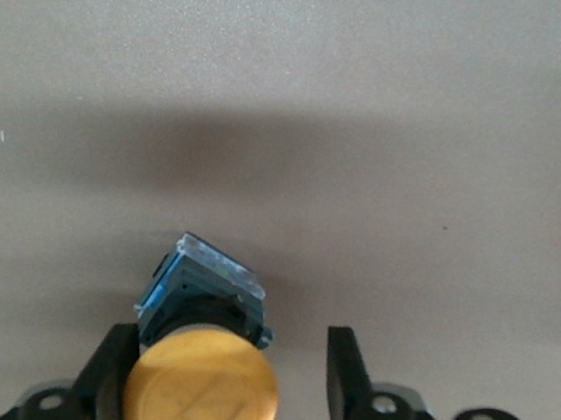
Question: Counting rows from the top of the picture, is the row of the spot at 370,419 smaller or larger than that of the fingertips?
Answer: Larger.

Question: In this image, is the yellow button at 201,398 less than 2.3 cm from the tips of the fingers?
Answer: Nope.

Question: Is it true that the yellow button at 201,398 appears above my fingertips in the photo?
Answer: Nope.

